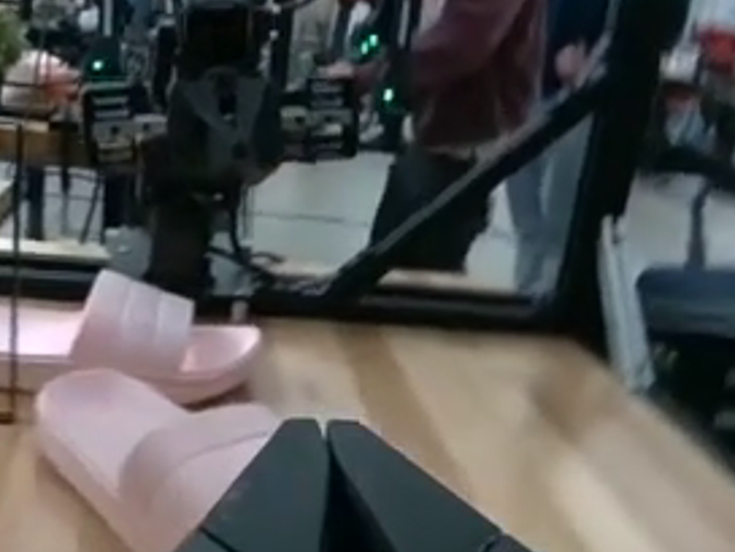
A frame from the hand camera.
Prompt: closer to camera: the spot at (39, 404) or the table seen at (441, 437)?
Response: I'd say the spot at (39, 404).

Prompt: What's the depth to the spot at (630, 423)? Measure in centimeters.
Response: The spot at (630, 423) sits about 63.5 cm away.

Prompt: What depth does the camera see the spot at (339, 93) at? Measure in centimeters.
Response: 61.9 cm, roughly.

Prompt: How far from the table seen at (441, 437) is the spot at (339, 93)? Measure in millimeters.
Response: My estimate is 245 mm.

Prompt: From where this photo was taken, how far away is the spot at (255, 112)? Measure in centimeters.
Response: I'd estimate 59.6 cm.

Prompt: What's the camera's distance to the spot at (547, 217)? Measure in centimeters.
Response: 83.7 cm.

